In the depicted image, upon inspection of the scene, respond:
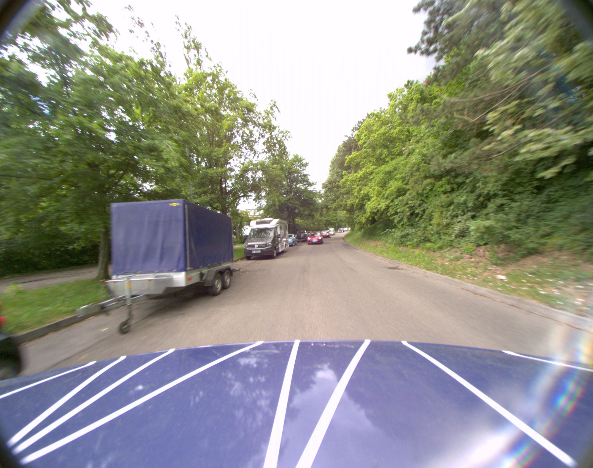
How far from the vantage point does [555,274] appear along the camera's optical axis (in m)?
4.55

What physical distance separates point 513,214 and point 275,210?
28177mm

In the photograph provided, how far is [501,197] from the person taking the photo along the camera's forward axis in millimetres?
7138

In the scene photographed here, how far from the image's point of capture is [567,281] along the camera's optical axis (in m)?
4.16

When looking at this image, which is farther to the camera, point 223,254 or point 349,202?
point 349,202

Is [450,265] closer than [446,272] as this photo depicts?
No

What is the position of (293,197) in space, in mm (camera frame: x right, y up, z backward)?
(-606, 5862, -31179)

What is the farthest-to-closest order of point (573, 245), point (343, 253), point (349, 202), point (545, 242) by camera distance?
point (349, 202), point (343, 253), point (545, 242), point (573, 245)

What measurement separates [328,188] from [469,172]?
3137cm

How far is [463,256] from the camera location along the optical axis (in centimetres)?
729

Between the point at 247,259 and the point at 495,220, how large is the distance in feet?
40.3

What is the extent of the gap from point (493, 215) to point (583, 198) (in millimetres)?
2188

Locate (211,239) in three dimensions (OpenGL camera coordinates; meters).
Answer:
(-2.40, -0.09, -5.79)

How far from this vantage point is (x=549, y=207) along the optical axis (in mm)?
6095

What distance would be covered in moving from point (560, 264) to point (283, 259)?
11.4 m

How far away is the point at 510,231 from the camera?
6.46 metres

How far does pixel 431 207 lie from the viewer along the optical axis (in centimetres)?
946

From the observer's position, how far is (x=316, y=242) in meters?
26.8

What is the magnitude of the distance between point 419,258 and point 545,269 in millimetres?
4082

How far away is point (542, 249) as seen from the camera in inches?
218

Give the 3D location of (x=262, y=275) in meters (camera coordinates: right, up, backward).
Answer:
(-1.49, -1.65, -8.91)

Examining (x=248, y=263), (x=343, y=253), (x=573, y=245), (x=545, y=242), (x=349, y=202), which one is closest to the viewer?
(x=573, y=245)

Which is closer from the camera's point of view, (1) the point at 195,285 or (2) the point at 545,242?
(1) the point at 195,285
